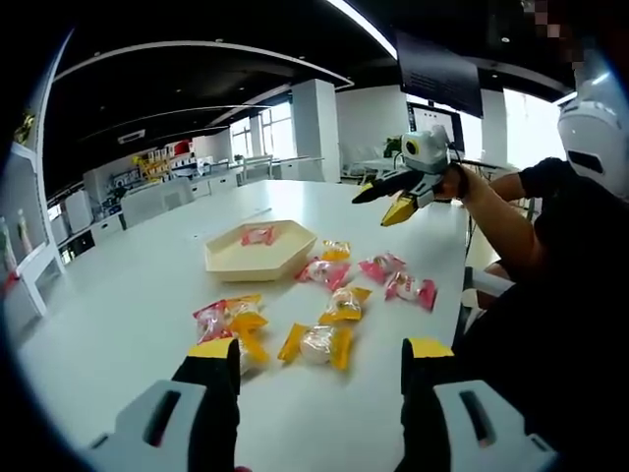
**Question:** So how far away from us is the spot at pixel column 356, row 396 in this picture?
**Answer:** 13.9 cm

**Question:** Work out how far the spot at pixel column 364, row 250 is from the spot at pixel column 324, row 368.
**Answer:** 24.2 cm

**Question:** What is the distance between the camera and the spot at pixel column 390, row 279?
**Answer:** 27.1 cm

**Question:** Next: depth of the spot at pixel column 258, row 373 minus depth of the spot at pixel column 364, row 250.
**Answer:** -21.0 cm

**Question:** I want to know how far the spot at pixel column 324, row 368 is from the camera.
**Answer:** 17.0 cm

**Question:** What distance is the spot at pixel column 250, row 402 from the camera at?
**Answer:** 13.4 cm

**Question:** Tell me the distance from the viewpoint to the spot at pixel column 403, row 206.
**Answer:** 27.8 cm

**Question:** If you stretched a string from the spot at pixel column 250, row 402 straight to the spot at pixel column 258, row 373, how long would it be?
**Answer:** 3.4 cm

